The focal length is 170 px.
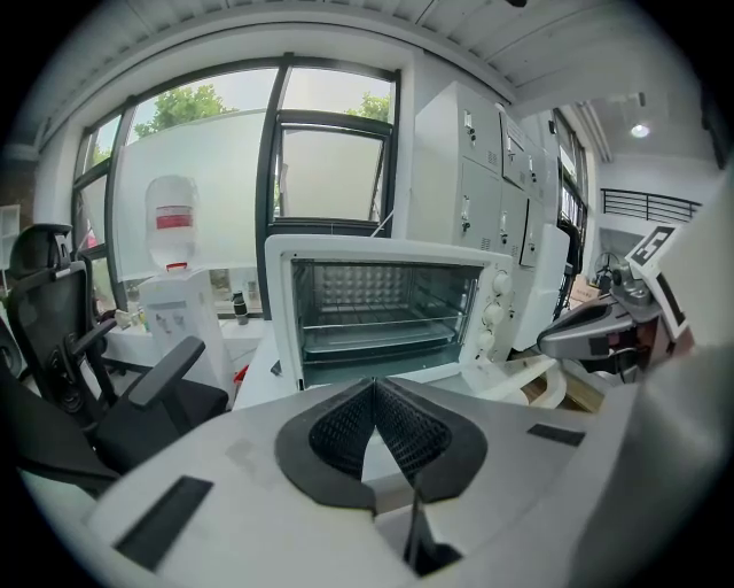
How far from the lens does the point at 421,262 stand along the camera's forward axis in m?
0.250

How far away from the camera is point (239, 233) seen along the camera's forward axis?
1023 mm

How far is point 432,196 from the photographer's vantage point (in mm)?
777

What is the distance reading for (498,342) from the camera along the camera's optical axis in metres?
1.059

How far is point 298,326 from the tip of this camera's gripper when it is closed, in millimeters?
168

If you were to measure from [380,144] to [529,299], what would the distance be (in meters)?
1.662

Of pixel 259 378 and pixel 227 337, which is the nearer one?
pixel 259 378

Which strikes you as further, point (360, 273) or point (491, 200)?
point (491, 200)

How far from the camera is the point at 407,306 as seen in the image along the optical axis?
51.8 centimetres

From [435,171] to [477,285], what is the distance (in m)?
0.749

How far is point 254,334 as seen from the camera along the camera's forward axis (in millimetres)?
1008

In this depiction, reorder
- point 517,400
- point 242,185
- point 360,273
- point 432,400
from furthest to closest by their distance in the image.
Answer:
point 242,185
point 360,273
point 517,400
point 432,400

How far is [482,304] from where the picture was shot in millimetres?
295

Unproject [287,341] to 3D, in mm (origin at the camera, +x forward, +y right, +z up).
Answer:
(215, -112, -64)

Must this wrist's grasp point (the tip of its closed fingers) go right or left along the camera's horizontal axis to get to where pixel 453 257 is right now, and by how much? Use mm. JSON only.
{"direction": "right", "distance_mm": 117}

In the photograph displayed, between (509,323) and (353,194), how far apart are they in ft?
4.945

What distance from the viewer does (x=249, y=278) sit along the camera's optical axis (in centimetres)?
120.1

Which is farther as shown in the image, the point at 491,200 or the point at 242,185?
the point at 242,185

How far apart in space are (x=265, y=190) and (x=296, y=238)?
112.7 cm

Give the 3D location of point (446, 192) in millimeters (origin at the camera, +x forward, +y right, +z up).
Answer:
(677, 338, 456)

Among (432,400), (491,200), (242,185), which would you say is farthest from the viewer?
(242,185)

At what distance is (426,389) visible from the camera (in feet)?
0.258

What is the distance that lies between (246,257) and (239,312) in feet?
1.326

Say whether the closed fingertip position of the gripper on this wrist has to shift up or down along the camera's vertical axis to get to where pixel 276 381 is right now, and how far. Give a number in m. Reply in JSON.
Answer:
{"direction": "down", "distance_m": 0.123}

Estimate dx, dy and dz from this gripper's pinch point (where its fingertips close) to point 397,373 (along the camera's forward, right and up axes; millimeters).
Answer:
(207, 43, -102)

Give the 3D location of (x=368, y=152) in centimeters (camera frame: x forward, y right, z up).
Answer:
(114.3, -2.0, 111.7)

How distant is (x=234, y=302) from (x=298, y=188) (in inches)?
37.52
